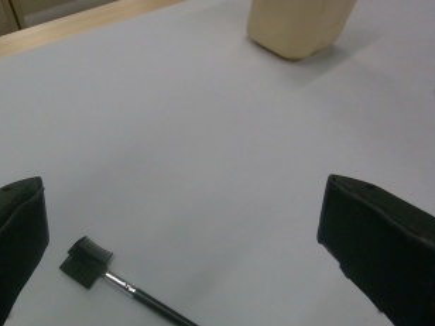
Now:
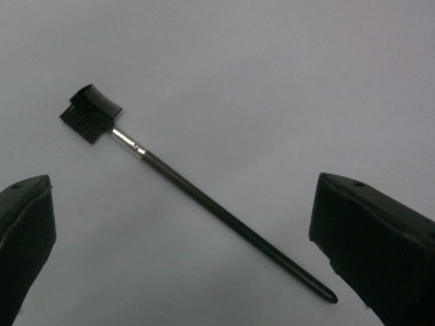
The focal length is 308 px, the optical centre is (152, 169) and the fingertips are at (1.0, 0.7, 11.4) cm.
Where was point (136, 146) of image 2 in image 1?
[127, 285]
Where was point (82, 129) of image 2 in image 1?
[79, 276]
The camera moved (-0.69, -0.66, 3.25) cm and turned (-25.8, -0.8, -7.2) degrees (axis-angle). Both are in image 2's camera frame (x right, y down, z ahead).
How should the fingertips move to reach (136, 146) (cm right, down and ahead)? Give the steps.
Same point in image 1: (127, 285)
Lens distortion: small
Without the rotation = (127, 285) rotated by (25.8, 0.8, 7.2) degrees = (128, 138)
Disparity in x = 128 - 136 = -8 px, too small to triangulate
Depth: about 16.1 cm
Right of the camera = (x - centre x) * depth / focal length = (136 - 152) * 16.1 / 308 = -0.8 cm
Down from the camera = (y - centre y) * depth / focal length = (146 - 169) * 16.1 / 308 = -1.2 cm
Offset = (right, down, depth) - fingertips = (-0.8, -1.2, 16.1) - (1.0, 0.7, 11.4) = (-1.8, -1.9, 4.7) cm
Between the fingers? no
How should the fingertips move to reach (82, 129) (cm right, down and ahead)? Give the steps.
Same point in image 1: (79, 276)
Lens distortion: small
Without the rotation = (79, 276) rotated by (25.8, 0.8, 7.2) degrees = (83, 124)
Disparity in y = 124 - 129 = -5 px, too small to triangulate
Depth: about 16.0 cm
Right of the camera = (x - centre x) * depth / focal length = (82 - 152) * 16.0 / 308 = -3.6 cm
Down from the camera = (y - centre y) * depth / focal length = (129 - 169) * 16.0 / 308 = -2.1 cm
Offset = (right, down, depth) - fingertips = (-3.6, -2.1, 16.0) - (1.0, 0.7, 11.4) = (-4.6, -2.8, 4.6) cm
Between the fingers? no
